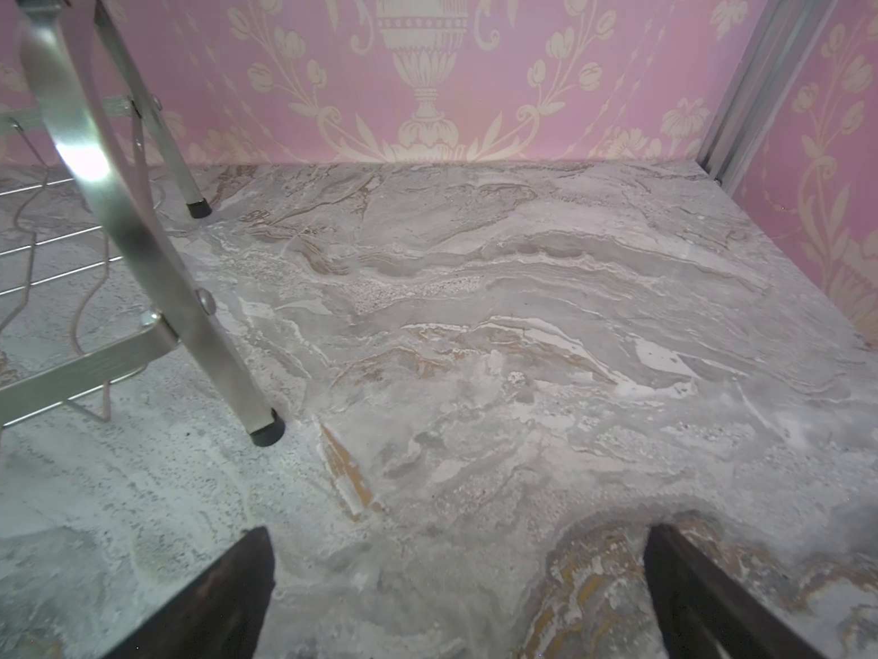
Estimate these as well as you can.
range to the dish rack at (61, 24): 11.5 centimetres
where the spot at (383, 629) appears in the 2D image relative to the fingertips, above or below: below
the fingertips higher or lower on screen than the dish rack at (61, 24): lower
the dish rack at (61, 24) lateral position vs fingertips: 12.1 centimetres left
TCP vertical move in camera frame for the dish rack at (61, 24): up
